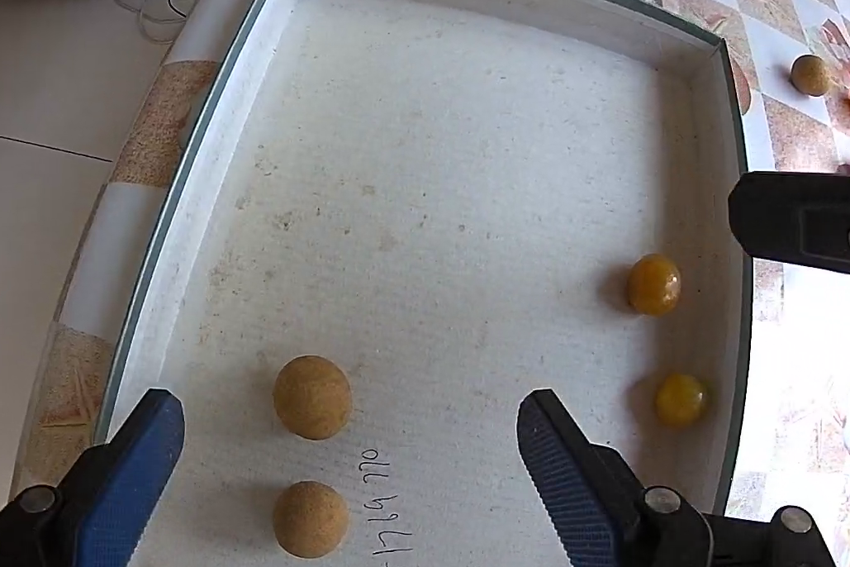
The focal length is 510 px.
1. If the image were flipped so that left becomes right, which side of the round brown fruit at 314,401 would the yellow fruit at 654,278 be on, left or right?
left
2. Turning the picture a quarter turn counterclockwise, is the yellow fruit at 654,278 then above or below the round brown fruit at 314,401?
above
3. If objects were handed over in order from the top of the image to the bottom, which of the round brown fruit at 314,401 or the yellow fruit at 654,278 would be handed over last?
the round brown fruit
